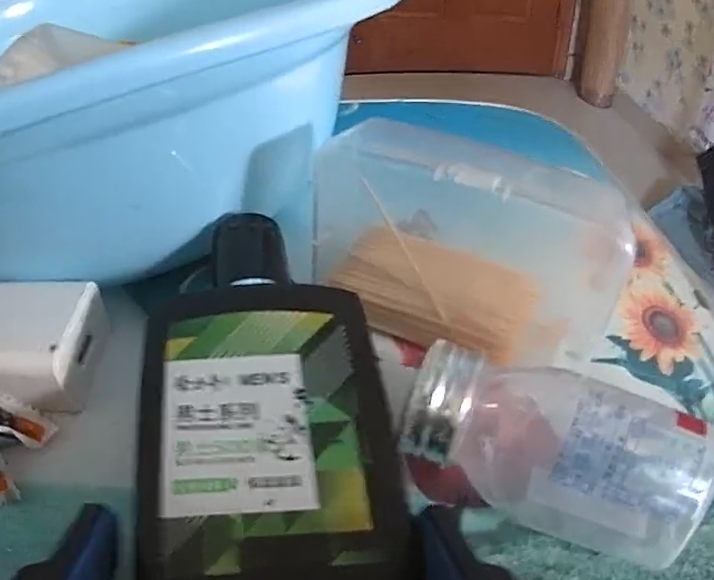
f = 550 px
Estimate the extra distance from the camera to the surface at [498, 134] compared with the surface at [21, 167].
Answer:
6.7 in
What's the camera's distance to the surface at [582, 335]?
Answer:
5.9 in
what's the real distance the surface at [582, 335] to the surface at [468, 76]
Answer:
69.6 in
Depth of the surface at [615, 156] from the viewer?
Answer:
55.9 in
